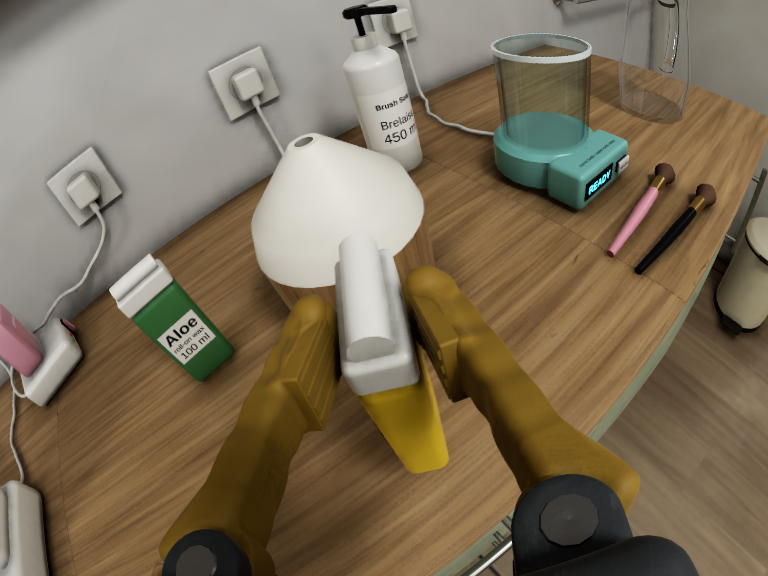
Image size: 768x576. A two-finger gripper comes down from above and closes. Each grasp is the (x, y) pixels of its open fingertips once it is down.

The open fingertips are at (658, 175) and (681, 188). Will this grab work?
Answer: No

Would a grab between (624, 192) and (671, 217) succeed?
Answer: Yes

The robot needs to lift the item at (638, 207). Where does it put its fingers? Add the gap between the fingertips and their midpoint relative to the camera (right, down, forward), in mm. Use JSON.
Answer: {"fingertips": [[627, 205], [655, 220]], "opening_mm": 36, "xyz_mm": [267, -78, 340]}

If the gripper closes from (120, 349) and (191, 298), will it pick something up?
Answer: No

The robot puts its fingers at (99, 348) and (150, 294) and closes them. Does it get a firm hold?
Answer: No

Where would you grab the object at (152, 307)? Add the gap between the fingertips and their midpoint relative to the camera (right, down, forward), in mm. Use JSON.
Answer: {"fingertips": [[121, 320], [188, 276]], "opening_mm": 72, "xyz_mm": [-185, 9, 276]}

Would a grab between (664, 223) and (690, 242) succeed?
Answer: Yes

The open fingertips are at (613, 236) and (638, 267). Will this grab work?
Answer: No

